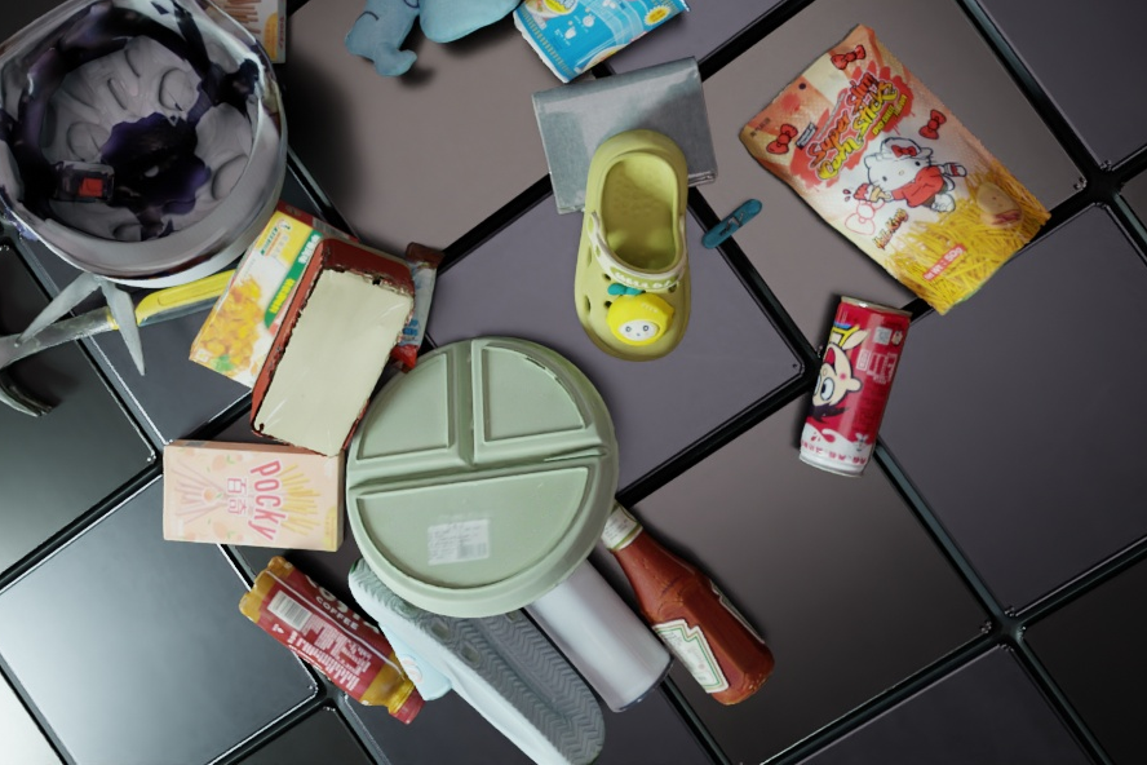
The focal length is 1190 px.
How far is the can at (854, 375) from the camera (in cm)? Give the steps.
Edge pixels: (877, 303), (829, 472)
Physical span ≈ 13.6 cm
Span in pixels = √((877 - 829)² + (472 - 303)²) = 176 px
Distance = focal length · physical span / span in pixels = 1190 · 13.6 / 176 = 92.0 cm
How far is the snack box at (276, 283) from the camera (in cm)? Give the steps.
Edge pixels: (317, 218), (214, 372)
Physical span ≈ 15.3 cm
Span in pixels = √((317 - 214)² + (372 - 218)²) = 185 px
Distance = focal length · physical span / span in pixels = 1190 · 15.3 / 185 = 98.4 cm
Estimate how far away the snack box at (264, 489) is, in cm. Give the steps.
Edge pixels: (163, 489), (343, 501)
Physical span ≈ 15.6 cm
Span in pixels = √((343 - 163)² + (501 - 489)²) = 180 px
Distance = focal length · physical span / span in pixels = 1190 · 15.6 / 180 = 103.1 cm
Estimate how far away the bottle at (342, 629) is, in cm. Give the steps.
Edge pixels: (256, 580), (422, 707)
Physical span ≈ 17.8 cm
Span in pixels = √((422 - 256)² + (707 - 580)²) = 209 px
Distance = focal length · physical span / span in pixels = 1190 · 17.8 / 209 = 101.3 cm
